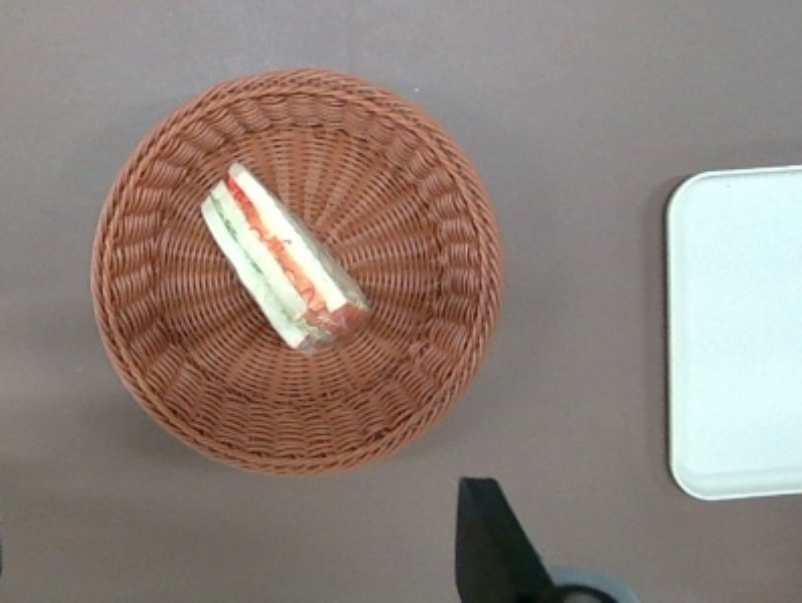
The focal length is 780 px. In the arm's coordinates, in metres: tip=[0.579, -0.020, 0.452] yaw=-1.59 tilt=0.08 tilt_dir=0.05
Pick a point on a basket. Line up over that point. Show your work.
Basket: pixel (373, 176)
Spot straight below the gripper: (272, 277)
Gap right in the image ≈ 0.074 m
Gap up in the image ≈ 0.062 m
Image right, in the arm's axes = (cos(yaw), sin(yaw)) = (cos(-1.59), sin(-1.59)) = (-0.019, -1.000)
Image up, in the arm's axes = (-sin(yaw), cos(yaw)) = (1.000, -0.019)
Move = gap right · image right + gap up · image up = 0.074 · (-0.019, -1.000) + 0.062 · (1.000, -0.019) = (0.061, -0.075) m
Target = tip + move = (0.579, -0.020) + (0.061, -0.075) = (0.640, -0.095) m
Distance to move = √(0.061² + (-0.075)²) = 0.097 m
Already lined up (within 0.02 m)? 0.097 ≥ 0.02, so no
